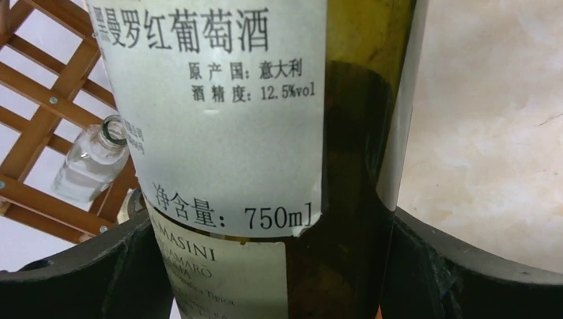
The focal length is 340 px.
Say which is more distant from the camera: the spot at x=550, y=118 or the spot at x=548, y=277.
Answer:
the spot at x=550, y=118
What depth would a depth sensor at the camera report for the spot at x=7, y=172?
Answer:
0.333 meters
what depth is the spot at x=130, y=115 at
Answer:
0.067 meters
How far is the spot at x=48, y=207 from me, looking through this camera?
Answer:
0.342 meters
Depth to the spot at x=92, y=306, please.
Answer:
0.066 meters
